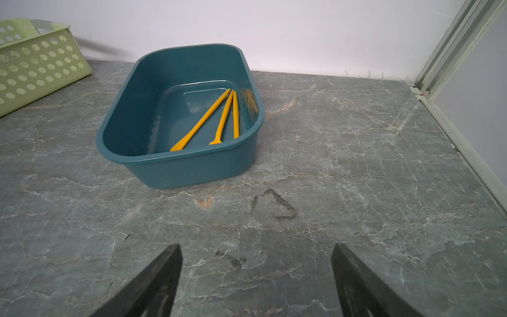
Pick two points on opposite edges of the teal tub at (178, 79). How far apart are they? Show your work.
Physical size ≈ 16.2 cm
Edge pixels: (97, 132), (261, 101)
Size in the image = √((261 − 97)² + (132 − 101)²) = 167 px
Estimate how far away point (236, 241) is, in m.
0.168
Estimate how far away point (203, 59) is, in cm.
32.6
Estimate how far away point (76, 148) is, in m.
0.250
